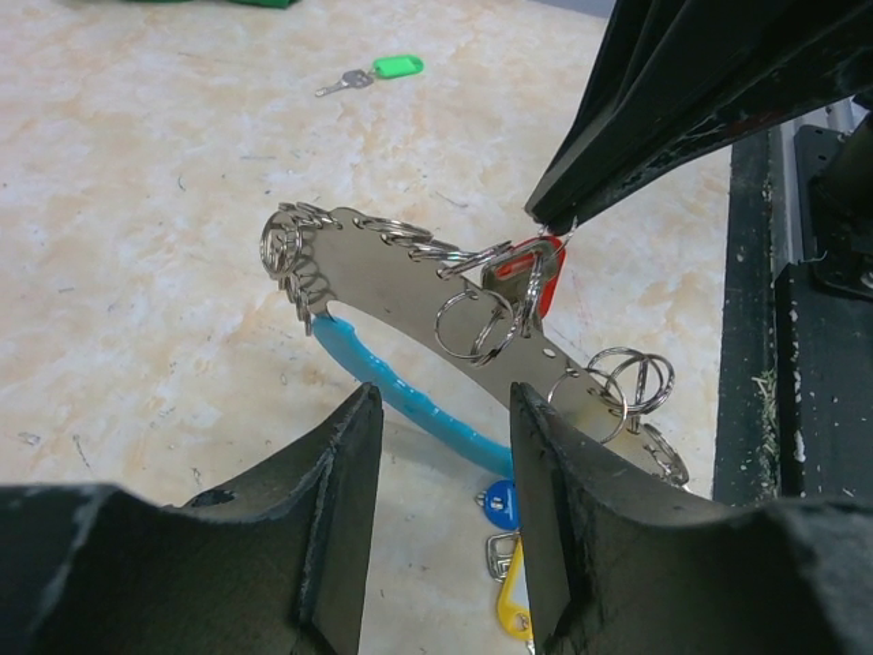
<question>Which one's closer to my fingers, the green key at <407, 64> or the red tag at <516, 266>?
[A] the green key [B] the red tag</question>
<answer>[B] the red tag</answer>
